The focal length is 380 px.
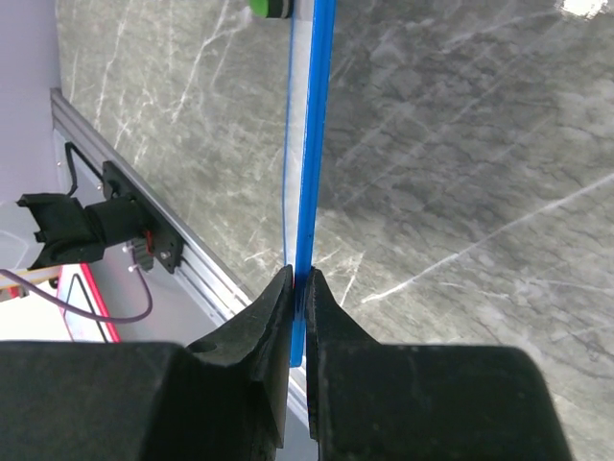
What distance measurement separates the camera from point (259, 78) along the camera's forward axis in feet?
1.071

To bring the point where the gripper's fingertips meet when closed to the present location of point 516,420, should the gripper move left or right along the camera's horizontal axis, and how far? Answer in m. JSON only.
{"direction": "right", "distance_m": 0.021}

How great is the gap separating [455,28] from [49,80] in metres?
0.673

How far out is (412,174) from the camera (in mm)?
262

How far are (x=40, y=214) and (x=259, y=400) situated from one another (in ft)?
1.569

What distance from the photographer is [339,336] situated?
0.080 metres

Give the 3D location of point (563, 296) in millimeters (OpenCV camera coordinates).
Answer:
(149, 40, 223)

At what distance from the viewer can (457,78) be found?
0.225 meters

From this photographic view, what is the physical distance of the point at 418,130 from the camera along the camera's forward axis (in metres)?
0.250

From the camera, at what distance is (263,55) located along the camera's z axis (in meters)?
0.316

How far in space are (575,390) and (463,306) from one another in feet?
0.266

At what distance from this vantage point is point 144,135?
0.482 meters

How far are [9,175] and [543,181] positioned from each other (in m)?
0.825

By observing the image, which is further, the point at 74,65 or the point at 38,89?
the point at 38,89

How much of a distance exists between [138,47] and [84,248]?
9.73 inches

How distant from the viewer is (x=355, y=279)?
324 mm

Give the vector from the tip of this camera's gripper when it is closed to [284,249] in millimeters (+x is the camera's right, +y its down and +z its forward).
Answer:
(-24, 2, 223)

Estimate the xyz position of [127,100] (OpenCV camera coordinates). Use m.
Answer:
(-0.243, -0.166, 0.485)

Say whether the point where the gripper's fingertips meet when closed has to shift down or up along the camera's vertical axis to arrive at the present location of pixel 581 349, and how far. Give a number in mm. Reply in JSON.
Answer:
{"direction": "down", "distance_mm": 54}

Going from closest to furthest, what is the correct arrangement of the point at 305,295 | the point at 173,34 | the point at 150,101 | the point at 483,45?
1. the point at 305,295
2. the point at 483,45
3. the point at 173,34
4. the point at 150,101

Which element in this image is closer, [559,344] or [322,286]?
[322,286]

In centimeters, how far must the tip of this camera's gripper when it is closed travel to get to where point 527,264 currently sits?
16.0

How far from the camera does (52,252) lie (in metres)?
0.429

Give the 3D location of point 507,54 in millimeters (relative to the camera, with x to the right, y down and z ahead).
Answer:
(106, -96, 205)

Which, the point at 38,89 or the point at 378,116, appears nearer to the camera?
the point at 378,116

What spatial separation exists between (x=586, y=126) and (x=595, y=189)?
34mm

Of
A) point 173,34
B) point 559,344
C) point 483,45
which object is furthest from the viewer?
point 173,34
